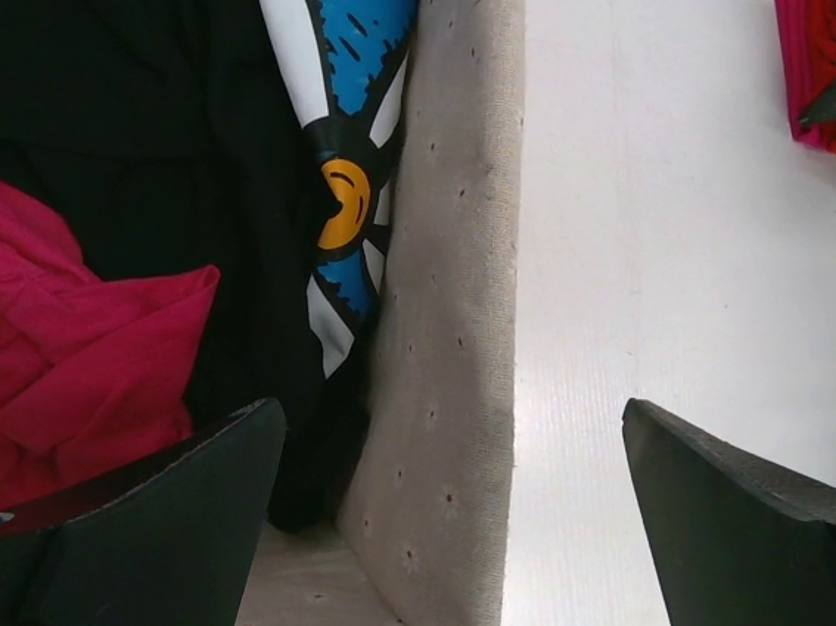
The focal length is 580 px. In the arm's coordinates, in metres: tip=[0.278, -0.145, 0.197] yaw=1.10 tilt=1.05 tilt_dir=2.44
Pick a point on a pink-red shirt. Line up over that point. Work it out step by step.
Pink-red shirt: pixel (71, 351)
Spot straight below the gripper: (352, 412)
Gap right in the picture: about -0.113 m
Gap up in the picture: about 0.023 m
Picture right, in the arm's axes = (cos(yaw), sin(yaw)) = (cos(1.10), sin(1.10)) = (0.454, 0.891)
Picture up, in the arm's axes = (-sin(yaw), cos(yaw)) = (-0.891, 0.454)
Move = gap right * picture right + gap up * picture up = -0.113 * (0.454, 0.891) + 0.023 * (-0.891, 0.454) = (-0.072, -0.090) m
New position = tip + move = (0.278, -0.145) + (-0.072, -0.090) = (0.206, -0.235) m
Length of the move = sqrt((-0.072)^2 + (-0.090)^2) = 0.115 m
Lined up before the move (within 0.02 m)? 0.115 >= 0.02, so no
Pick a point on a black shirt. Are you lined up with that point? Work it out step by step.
Black shirt: pixel (130, 100)
Spot straight below the gripper: (352, 412)
Gap right in the picture: about -0.097 m
Gap up in the picture: about 0.122 m
Picture right, in the arm's axes = (cos(yaw), sin(yaw)) = (cos(1.10), sin(1.10)) = (0.454, 0.891)
Picture up, in the arm's axes = (-sin(yaw), cos(yaw)) = (-0.891, 0.454)
Move = gap right * picture right + gap up * picture up = -0.097 * (0.454, 0.891) + 0.122 * (-0.891, 0.454) = (-0.153, -0.031) m
New position = tip + move = (0.278, -0.145) + (-0.153, -0.031) = (0.125, -0.176) m
Length of the move = sqrt((-0.153)^2 + (-0.031)^2) = 0.156 m
Lined up (within 0.02 m)? 0.156 >= 0.02, so no
